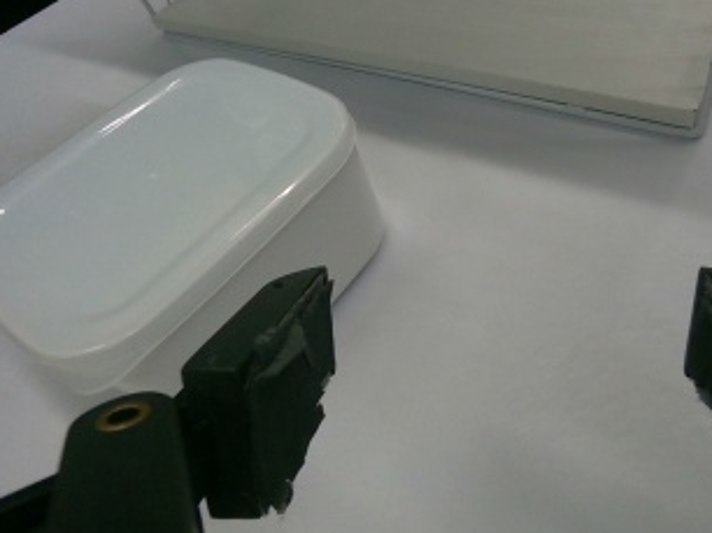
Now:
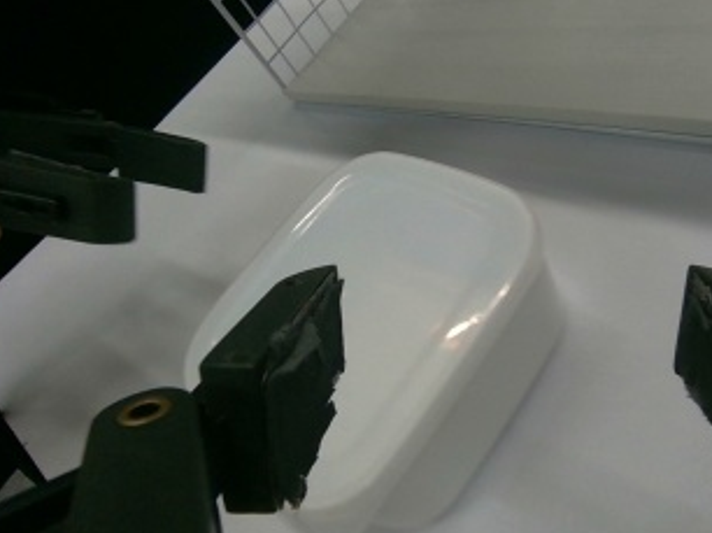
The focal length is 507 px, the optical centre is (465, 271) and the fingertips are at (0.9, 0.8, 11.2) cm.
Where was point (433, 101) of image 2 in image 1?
[300, 43]
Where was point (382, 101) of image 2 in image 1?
[251, 39]
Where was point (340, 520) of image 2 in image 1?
[94, 371]
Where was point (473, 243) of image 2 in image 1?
[288, 136]
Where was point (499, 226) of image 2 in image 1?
[315, 122]
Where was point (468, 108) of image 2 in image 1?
[332, 54]
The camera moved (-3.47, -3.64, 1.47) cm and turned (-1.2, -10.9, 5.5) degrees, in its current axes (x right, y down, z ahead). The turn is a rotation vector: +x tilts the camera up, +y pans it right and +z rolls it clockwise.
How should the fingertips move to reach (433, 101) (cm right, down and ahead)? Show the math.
In image 1: (300, 43)
Lens distortion: small
With the camera's turn undone = (300, 43) rotated by (1.2, 10.9, -5.5) degrees = (380, 53)
Parallax in x = 380 - 433 = -53 px
Pixels from centre = 380 - 465 = -85 px
Depth = (focal length * move right - pixels from centre * move ahead) / parallax = (507 * (-3.47) - (-85) * 1.47) / (-53) = (-1759.29 - (-124.95)) / (-53) = -1634.34 / (-53) = 30.8 cm
Right of the camera = (x - centre x) * depth / focal length = (433 - 465) * 30.8 / 507 = -1.9 cm
Down from the camera = (y - centre y) * depth / focal length = (101 - 271) * 30.8 / 507 = -10.3 cm
From the fingertips = (right, down, depth) - fingertips = (-1.9, -10.3, 30.8) - (0.9, 0.8, 11.2) = (-2.8, -11.1, 19.6) cm
Between the fingers? no
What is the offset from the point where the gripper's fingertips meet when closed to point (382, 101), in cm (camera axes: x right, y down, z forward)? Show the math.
In image 1: (251, 39)
Lens distortion: small
With the camera's turn undone = (251, 39) rotated by (1.2, 10.9, -5.5) degrees = (336, 57)
Parallax in x = 336 - 382 = -46 px
Pixels from centre = 336 - 465 = -129 px
Depth = (focal length * move right - pixels from centre * move ahead) / parallax = (507 * (-3.47) - (-129) * 1.47) / (-46) = (-1759.29 - (-189.63)) / (-46) = -1569.66 / (-46) = 34.1 cm
Right of the camera = (x - centre x) * depth / focal length = (382 - 465) * 34.1 / 507 = -5.6 cm
Down from the camera = (y - centre y) * depth / focal length = (101 - 271) * 34.1 / 507 = -11.4 cm
From the fingertips = (right, down, depth) - fingertips = (-5.6, -11.4, 34.1) - (0.9, 0.8, 11.2) = (-6.5, -12.2, 22.9) cm
Between the fingers? no
